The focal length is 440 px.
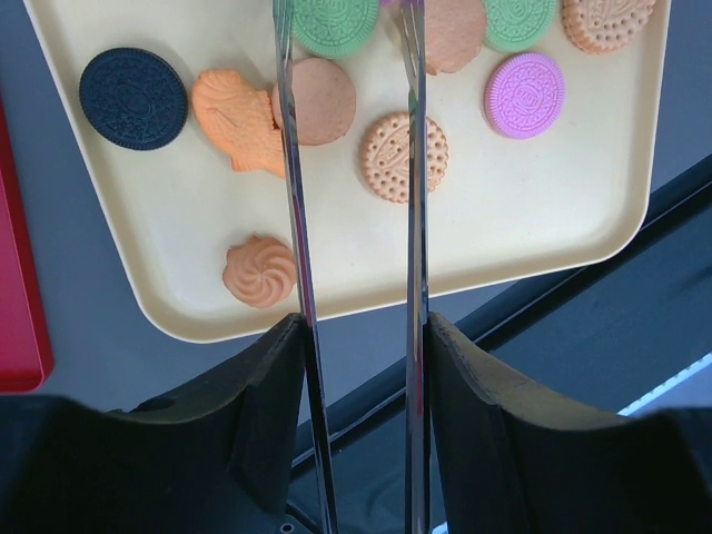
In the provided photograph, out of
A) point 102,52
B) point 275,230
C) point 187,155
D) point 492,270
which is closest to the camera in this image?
point 102,52

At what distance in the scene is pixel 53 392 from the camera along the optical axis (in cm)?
26.2

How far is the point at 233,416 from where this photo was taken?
0.071m

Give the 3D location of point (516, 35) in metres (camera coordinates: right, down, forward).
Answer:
(0.080, -0.121, 0.223)

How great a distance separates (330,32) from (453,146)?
0.291 feet

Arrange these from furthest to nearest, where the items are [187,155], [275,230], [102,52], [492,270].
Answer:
[492,270] > [275,230] > [187,155] > [102,52]

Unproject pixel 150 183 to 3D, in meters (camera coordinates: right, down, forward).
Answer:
(-0.111, -0.044, 0.227)

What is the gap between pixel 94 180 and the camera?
21.1 cm

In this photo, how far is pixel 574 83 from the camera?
0.801ft

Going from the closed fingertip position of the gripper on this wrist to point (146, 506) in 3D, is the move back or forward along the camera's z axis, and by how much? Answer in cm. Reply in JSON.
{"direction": "back", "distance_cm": 9.8}

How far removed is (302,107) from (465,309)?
6.45 inches

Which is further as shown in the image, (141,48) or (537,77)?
(537,77)

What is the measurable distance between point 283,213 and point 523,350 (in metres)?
0.193

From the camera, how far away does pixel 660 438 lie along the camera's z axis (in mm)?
35

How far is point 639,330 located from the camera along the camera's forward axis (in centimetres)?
31.7

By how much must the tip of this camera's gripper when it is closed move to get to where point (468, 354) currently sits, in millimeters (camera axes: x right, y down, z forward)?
(25, 2, -44)

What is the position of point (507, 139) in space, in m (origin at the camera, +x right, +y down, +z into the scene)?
(0.084, -0.074, 0.250)

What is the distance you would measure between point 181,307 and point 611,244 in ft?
0.889

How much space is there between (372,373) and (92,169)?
201 millimetres

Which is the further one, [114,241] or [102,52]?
[114,241]

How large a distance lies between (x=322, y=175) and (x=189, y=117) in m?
0.073

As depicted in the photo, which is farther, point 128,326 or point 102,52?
point 128,326

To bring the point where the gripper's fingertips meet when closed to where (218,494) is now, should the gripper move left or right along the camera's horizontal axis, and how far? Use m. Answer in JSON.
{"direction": "left", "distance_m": 0.023}

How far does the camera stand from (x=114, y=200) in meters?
0.222

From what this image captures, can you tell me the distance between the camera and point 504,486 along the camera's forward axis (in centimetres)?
6.4

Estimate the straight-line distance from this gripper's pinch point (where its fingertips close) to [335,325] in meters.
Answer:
0.130

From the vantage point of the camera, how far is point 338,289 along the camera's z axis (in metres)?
0.267
